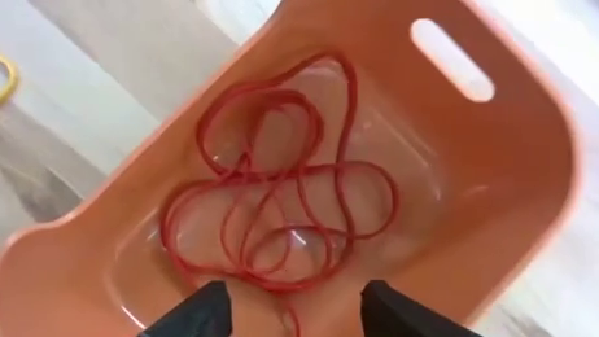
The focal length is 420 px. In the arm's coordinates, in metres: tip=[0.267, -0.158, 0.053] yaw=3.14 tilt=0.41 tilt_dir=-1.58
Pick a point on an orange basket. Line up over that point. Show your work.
Orange basket: pixel (498, 222)
Spot straight below the gripper: (289, 284)
Error right in the picture ≈ 0.064 m
Error up in the picture ≈ 0.022 m
Picture right, in the arm's axes = (cos(yaw), sin(yaw)) = (cos(3.14), sin(3.14)) = (-1.000, 0.002)
Picture up, in the arm's axes = (-sin(yaw), cos(yaw)) = (-0.002, -1.000)
Move = error right × picture right + error up × picture up = 0.064 × (-1.000, 0.002) + 0.022 × (-0.002, -1.000) = (-0.064, -0.022) m
Target = tip + move = (0.267, -0.158) + (-0.064, -0.022) = (0.203, -0.180) m
Distance to move = √((-0.064)² + (-0.022)²) = 0.068 m
Lined up to begin with (within 0.02 m)? 0.068 ≥ 0.02, so no
